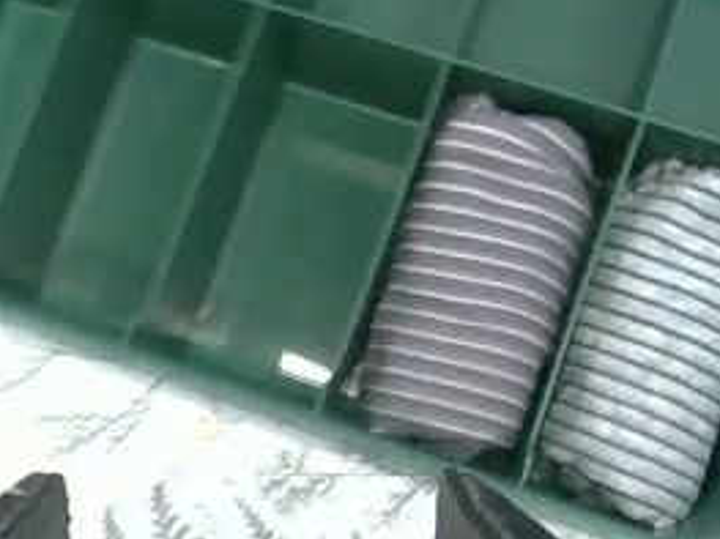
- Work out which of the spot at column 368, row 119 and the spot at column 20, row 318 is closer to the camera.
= spot at column 20, row 318
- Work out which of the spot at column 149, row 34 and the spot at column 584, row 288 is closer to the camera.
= spot at column 584, row 288
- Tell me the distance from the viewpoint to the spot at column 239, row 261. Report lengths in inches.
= 15.2
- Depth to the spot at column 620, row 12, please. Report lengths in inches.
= 15.6
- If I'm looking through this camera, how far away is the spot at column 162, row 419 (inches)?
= 14.9
